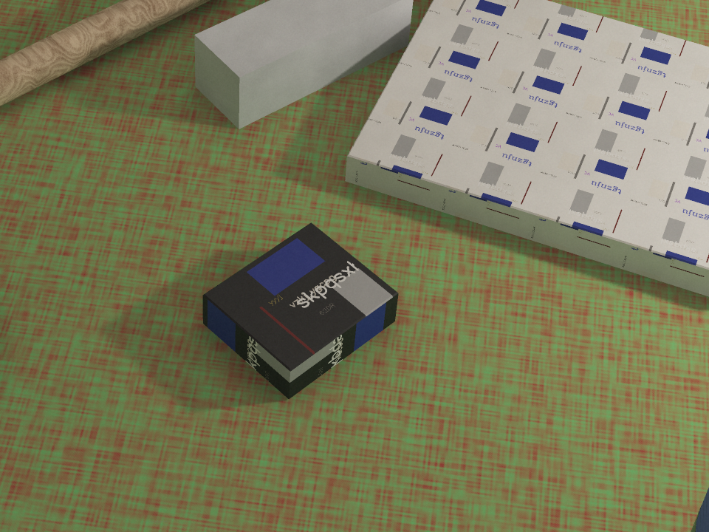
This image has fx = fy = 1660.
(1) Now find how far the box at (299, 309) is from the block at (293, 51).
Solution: 18.9 cm
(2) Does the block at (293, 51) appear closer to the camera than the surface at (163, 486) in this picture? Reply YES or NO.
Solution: NO
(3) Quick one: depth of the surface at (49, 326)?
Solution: 90.6 cm
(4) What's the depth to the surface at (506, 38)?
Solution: 105.2 cm
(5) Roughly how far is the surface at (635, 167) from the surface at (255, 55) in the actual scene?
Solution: 23.7 cm
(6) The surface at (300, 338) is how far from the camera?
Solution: 87.9 cm
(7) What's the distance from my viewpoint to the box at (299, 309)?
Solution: 89.2 cm
